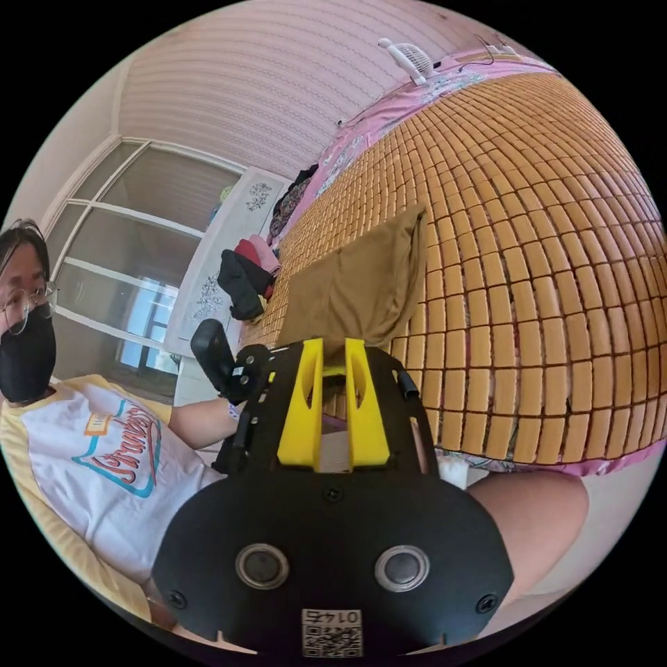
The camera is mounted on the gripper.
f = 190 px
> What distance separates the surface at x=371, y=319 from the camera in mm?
The surface at x=371, y=319 sits 277 mm from the camera.
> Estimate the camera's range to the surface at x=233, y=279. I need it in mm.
The camera sees the surface at x=233, y=279 at a depth of 818 mm.
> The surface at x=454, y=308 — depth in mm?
The distance between the camera and the surface at x=454, y=308 comes out to 182 mm.
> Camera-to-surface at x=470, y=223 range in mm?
The surface at x=470, y=223 has a depth from the camera of 177 mm.
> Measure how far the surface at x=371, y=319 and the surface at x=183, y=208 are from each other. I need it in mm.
From the surface at x=371, y=319 to the surface at x=183, y=208 it is 2034 mm.
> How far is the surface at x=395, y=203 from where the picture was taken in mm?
The range from the camera to the surface at x=395, y=203 is 304 mm.
